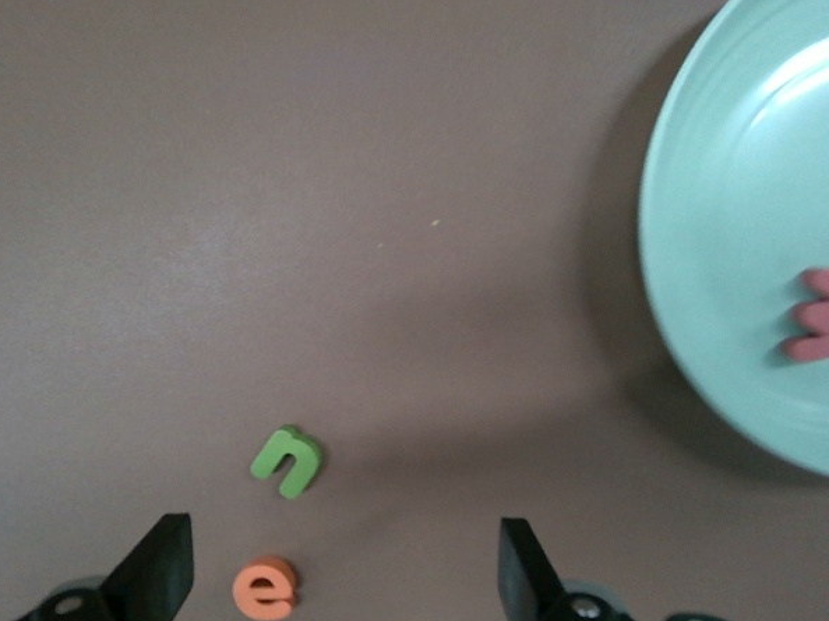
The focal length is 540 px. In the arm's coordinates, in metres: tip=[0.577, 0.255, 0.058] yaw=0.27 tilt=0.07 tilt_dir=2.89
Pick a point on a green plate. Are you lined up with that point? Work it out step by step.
Green plate: pixel (734, 198)
Going straight down, the gripper lands at: (368, 464)
Gap right in the image ≈ 0.141 m
Gap up in the image ≈ 0.105 m
Image right, in the arm's axes = (cos(yaw), sin(yaw)) = (cos(0.27), sin(0.27)) = (0.964, 0.267)
Image up, in the arm's axes = (-sin(yaw), cos(yaw)) = (-0.267, 0.964)
Move = gap right × image right + gap up × image up = 0.141 × (0.964, 0.267) + 0.105 × (-0.267, 0.964) = (0.108, 0.139) m
Goal = tip + move = (0.577, 0.255) + (0.108, 0.139) = (0.685, 0.394) m
Length of the move = √(0.108² + 0.139²) = 0.176 m
Lined up (within 0.02 m)? 0.176 ≥ 0.02, so no
